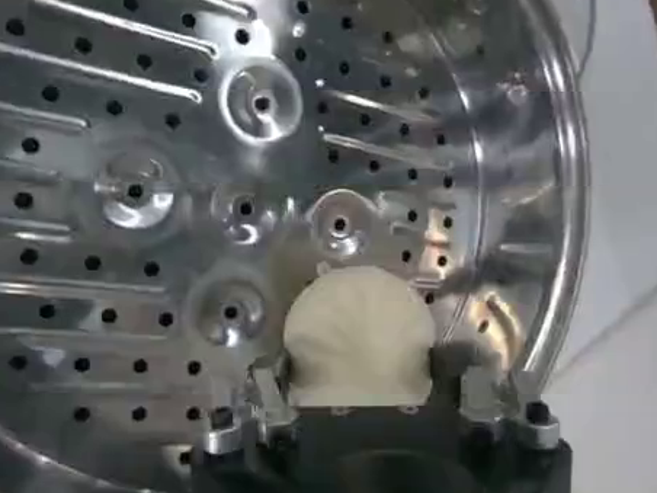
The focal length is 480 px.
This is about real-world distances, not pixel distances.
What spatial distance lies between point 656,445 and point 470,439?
37.7 cm

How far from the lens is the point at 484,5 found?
22.0 centimetres

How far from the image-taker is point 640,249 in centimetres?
54.6

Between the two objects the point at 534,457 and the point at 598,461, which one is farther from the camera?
the point at 598,461

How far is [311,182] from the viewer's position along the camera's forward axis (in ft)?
0.802

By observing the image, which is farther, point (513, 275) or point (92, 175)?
point (513, 275)

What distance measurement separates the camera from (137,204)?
0.217 meters

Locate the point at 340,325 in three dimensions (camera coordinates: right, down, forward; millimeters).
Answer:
(5, 33, 199)

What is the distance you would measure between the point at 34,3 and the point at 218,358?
0.567 feet

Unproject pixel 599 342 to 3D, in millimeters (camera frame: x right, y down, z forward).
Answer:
(307, 109, 525)

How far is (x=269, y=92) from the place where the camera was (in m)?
0.235

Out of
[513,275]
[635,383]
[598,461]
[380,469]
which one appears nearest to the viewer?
[380,469]

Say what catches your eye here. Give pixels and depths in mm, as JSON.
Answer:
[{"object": "perforated tray", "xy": [164, 194], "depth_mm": 220}]

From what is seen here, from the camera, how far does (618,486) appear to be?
0.374 metres

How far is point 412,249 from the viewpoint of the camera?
0.265 meters

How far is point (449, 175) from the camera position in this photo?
268mm

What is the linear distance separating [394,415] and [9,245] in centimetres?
17.4
